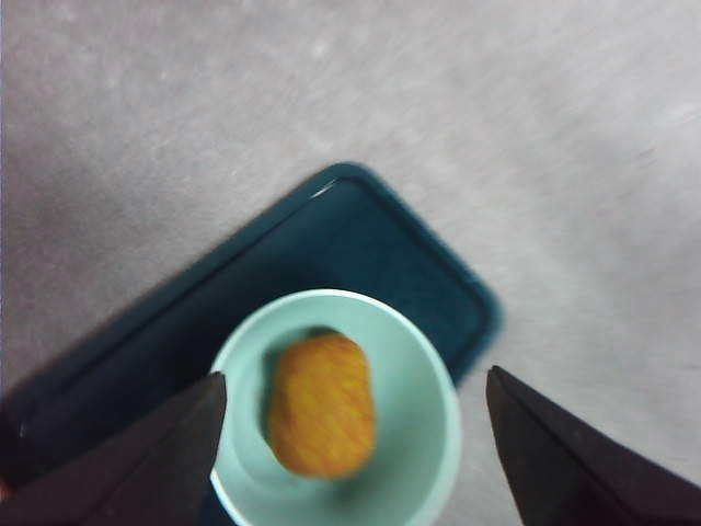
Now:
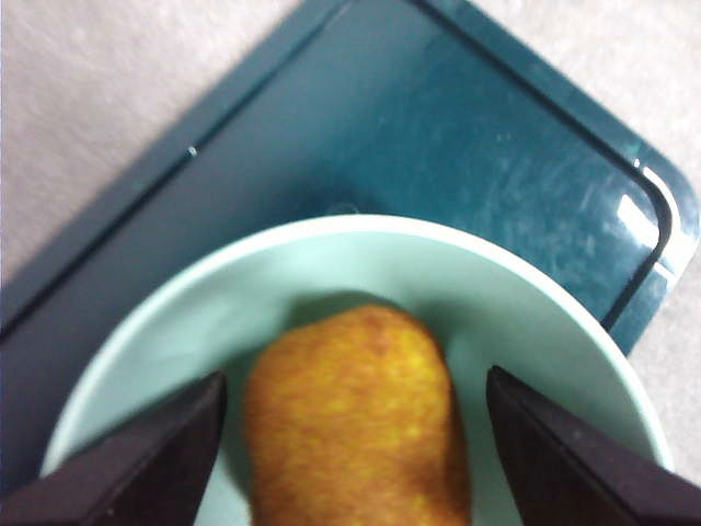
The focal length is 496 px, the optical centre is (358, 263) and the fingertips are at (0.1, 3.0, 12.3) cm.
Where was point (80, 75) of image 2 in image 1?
[186, 201]
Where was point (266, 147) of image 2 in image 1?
[284, 251]
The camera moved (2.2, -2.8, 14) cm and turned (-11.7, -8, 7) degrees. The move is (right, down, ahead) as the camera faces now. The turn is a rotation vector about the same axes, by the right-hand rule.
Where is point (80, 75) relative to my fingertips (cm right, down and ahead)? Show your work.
Match in image 1: (186, 201)
Lens distortion: small
Corrected for the turn = (186, 201) rotated by (11.7, 8, -7) degrees = (243, 116)
Shift in x = 243 − 80 = 163 px
Pixels from centre = 243 − 358 = -115 px
Depth = (focal length × move right − pixels from centre × move ahead) ÷ shift = (496 × 2.2 − (-115) × 14) ÷ 163 = (1091.2 − (-1610)) ÷ 163 = 2701.2 ÷ 163 = 16.6 cm
Right of the camera = (x − centre x) × depth ÷ focal length = (80 − 358) × 16.6 ÷ 496 = -9.3 cm
Down from the camera = (y − centre y) × depth ÷ focal length = (75 − 263) × 16.6 ÷ 496 = -6.3 cm
Offset = (right, down, depth) − fingertips = (-9.3, -6.3, 16.6) − (0.1, 3.0, 12.3) = (-9.4, -9.3, 4.3) cm
Between the fingers? no
